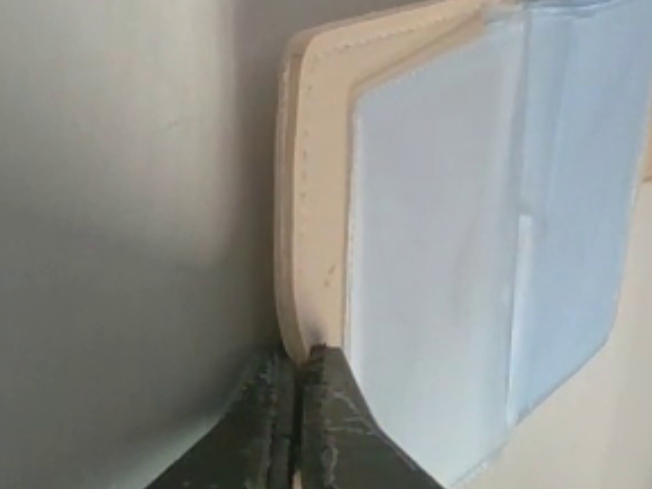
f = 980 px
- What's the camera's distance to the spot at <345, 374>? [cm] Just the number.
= 13.3
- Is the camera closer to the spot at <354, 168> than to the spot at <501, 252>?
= Yep
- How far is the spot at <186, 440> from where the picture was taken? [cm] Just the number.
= 14.0
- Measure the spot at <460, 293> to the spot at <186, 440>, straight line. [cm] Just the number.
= 7.1
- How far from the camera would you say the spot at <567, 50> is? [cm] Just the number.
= 20.2
